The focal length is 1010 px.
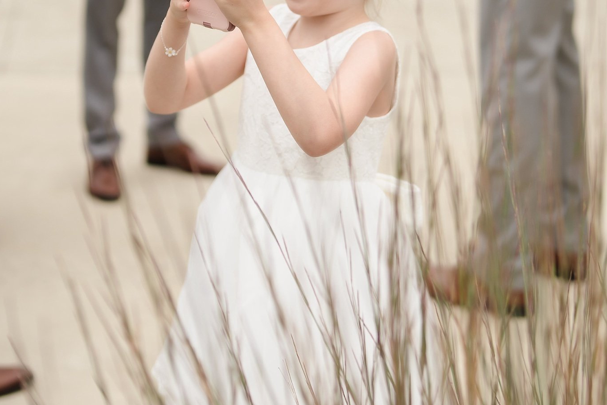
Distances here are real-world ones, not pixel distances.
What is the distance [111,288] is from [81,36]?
439 cm

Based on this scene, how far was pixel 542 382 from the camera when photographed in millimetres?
1155

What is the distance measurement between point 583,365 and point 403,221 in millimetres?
251

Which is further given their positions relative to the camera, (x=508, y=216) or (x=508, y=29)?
(x=508, y=29)

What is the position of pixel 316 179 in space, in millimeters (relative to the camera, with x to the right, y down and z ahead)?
(21, -37, 1629)

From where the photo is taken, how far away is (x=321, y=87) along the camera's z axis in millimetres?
1456

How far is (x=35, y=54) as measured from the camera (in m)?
4.94

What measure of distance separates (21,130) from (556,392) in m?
3.31

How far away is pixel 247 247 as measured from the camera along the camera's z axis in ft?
5.42

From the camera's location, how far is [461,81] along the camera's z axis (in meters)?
4.70

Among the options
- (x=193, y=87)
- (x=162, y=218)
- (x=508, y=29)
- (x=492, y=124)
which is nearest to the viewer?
(x=492, y=124)

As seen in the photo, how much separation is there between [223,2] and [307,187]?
1.38 ft

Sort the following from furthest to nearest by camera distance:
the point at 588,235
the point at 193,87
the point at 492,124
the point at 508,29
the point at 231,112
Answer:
the point at 231,112, the point at 508,29, the point at 193,87, the point at 492,124, the point at 588,235

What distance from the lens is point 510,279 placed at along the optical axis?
3.93 ft

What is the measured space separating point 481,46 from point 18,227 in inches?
62.5

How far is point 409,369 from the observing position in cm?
105

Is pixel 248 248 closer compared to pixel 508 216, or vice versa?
pixel 508 216

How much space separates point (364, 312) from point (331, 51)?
41 centimetres

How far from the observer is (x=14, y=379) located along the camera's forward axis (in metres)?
2.42

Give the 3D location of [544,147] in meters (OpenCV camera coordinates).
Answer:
(0.28, -0.06, 1.18)

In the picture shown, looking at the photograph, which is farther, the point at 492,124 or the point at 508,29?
the point at 508,29

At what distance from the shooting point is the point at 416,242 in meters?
1.14

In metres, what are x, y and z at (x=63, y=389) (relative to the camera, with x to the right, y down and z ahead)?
(-0.57, 0.44, 2.46)
